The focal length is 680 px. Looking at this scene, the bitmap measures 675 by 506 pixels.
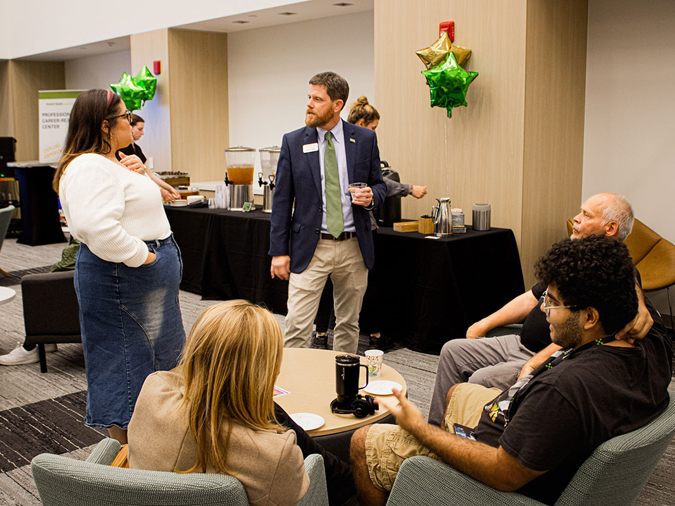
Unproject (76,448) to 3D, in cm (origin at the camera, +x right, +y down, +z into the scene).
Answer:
(-120, 90, 313)

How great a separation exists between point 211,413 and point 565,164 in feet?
14.4

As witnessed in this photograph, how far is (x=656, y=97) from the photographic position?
4.90 metres

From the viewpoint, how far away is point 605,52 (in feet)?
16.9

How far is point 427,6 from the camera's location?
16.9ft

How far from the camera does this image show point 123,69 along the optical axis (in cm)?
1048

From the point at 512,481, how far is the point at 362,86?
5917 millimetres

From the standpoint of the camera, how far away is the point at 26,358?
14.4 ft

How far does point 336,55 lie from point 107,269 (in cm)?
542

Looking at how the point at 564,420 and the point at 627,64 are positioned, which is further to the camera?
the point at 627,64

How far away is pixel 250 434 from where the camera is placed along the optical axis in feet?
4.66

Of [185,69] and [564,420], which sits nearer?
[564,420]

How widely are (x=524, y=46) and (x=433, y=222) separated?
1.37 metres

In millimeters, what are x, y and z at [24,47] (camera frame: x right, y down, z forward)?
(-5116, -3361, 11129)

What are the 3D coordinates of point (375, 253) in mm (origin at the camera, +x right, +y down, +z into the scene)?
(266, 2, 4744)

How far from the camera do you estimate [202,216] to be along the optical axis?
5914mm

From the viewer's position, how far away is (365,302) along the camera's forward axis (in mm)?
4756

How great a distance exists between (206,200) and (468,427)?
185 inches

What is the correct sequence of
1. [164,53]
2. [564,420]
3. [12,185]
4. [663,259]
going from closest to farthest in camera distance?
[564,420]
[663,259]
[164,53]
[12,185]

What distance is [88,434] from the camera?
3.29 metres

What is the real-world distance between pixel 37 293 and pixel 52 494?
293 centimetres

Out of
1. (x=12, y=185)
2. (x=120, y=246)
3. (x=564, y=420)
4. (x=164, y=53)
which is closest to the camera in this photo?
(x=564, y=420)

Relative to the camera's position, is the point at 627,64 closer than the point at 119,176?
No
